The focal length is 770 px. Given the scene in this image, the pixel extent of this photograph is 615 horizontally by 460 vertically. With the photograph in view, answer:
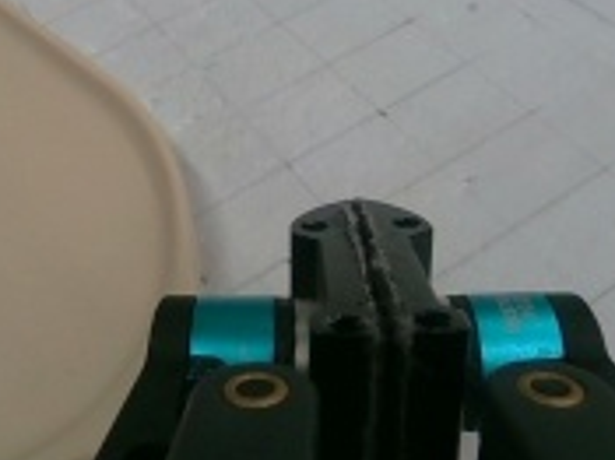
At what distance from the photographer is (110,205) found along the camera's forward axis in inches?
5.69

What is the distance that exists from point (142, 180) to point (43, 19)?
2.83 inches

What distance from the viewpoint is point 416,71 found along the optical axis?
0.168 meters

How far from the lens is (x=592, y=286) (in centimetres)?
13.3

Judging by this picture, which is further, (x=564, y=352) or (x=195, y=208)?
(x=195, y=208)

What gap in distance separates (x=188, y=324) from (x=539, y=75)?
11.3 cm

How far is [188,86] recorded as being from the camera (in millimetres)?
172

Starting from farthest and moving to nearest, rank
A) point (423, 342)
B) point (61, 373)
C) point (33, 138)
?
point (33, 138), point (61, 373), point (423, 342)

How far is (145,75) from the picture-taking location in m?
0.175

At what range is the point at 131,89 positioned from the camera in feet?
0.566

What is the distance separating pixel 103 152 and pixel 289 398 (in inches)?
4.04

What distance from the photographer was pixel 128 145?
156 millimetres

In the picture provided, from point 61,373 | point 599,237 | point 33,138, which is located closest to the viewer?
point 61,373

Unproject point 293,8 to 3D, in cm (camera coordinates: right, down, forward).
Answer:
(-0.4, -5.4, 18.6)

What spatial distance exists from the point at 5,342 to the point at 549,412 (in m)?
0.090

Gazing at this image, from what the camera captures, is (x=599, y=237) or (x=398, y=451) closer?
(x=398, y=451)

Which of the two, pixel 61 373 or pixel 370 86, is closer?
pixel 61 373

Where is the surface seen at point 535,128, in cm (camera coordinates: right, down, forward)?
(4.6, -2.0, 15.5)

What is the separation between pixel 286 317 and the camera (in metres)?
0.082

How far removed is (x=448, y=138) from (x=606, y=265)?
0.131 feet

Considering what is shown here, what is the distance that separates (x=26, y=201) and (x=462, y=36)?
0.101 metres

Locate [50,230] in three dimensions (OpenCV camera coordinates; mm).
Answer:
(-49, 0, 142)

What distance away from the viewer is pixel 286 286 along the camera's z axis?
133 millimetres
